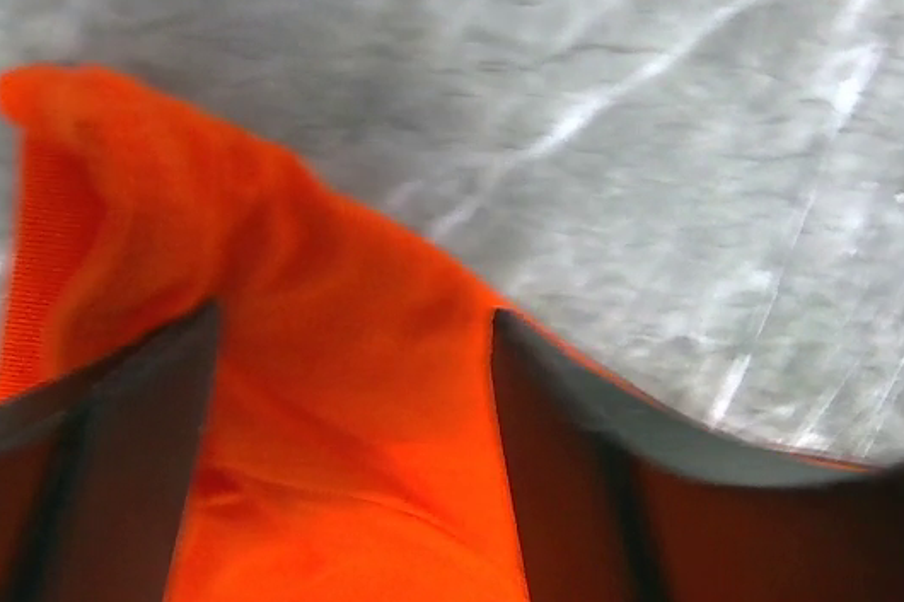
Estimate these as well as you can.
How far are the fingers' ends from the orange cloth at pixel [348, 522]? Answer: 6.8 cm
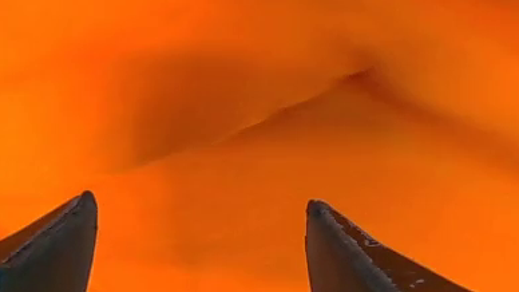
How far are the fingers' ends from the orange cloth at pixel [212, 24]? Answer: 6.9 cm
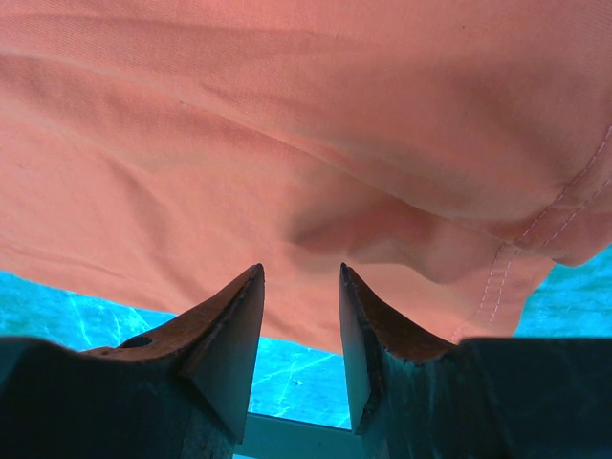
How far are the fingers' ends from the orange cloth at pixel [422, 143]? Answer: 6.9 cm
